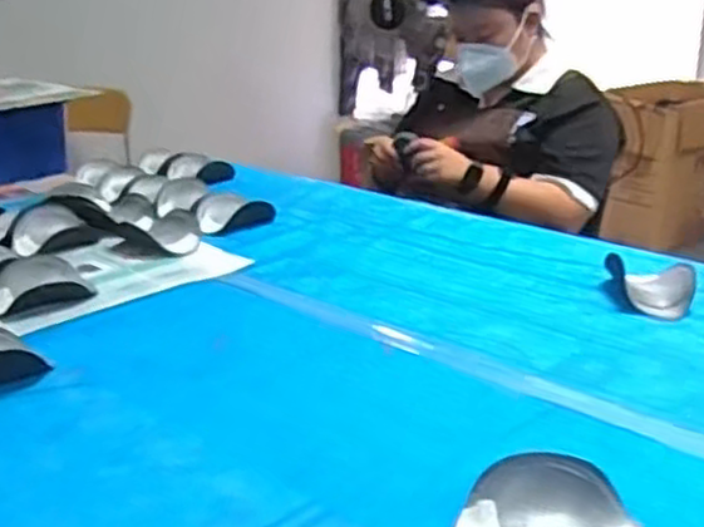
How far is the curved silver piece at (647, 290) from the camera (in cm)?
114.8
